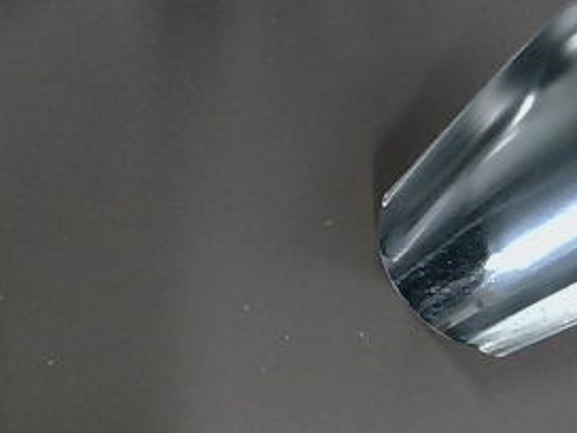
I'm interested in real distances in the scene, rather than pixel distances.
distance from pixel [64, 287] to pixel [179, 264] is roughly 0.043 meters
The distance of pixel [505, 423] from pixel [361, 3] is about 0.163 meters.
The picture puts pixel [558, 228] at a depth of 0.341 meters.
